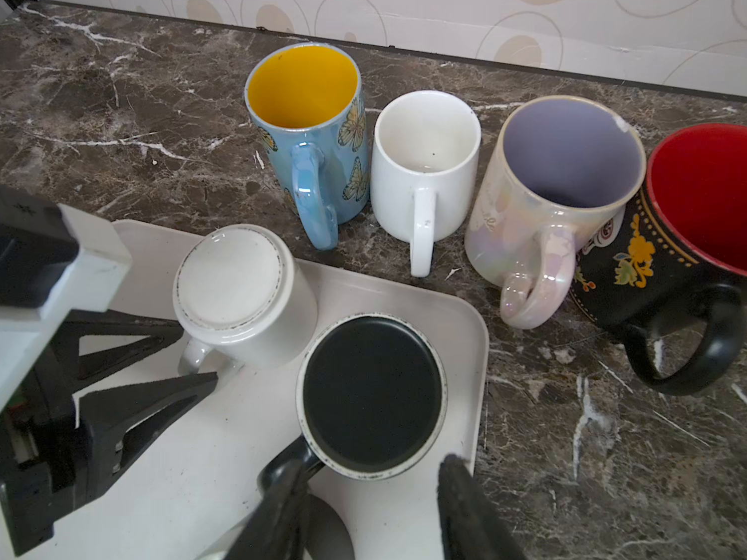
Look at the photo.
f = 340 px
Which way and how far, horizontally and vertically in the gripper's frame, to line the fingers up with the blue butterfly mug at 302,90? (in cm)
left 5.6cm / up 9.8cm

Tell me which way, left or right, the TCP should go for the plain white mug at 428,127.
right

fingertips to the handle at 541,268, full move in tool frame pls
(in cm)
right 10.2cm / up 0.7cm / forward 11.9cm

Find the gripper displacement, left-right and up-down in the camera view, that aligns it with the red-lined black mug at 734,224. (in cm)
right 26.0cm / up 1.7cm

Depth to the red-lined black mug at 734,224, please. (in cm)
23.7cm

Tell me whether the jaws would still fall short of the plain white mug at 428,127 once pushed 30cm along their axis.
nope

